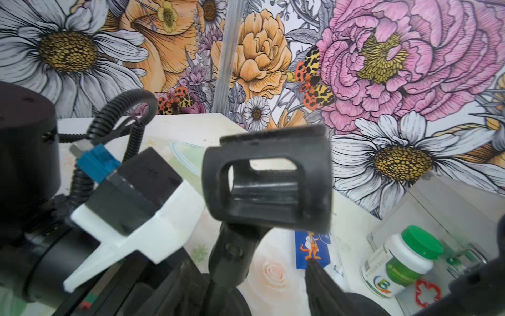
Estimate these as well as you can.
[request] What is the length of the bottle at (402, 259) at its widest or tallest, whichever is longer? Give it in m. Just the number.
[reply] 0.110
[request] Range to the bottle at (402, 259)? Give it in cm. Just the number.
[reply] 23.5
